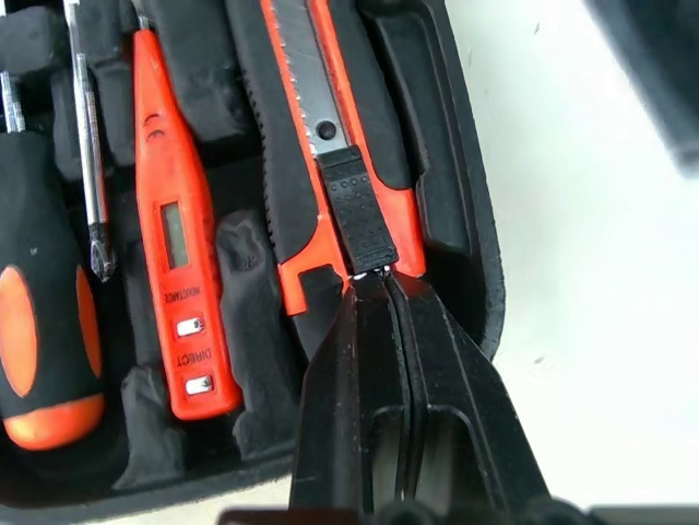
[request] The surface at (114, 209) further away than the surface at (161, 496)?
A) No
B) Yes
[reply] B) Yes
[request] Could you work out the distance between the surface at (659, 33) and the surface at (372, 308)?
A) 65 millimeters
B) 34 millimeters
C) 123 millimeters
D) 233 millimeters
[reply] C) 123 millimeters
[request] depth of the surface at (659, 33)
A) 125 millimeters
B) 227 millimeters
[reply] A) 125 millimeters
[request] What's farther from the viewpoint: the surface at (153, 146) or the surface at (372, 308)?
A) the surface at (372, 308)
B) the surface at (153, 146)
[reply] B) the surface at (153, 146)
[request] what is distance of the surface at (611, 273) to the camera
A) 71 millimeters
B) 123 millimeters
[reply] B) 123 millimeters
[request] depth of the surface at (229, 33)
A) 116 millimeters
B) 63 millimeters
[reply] A) 116 millimeters
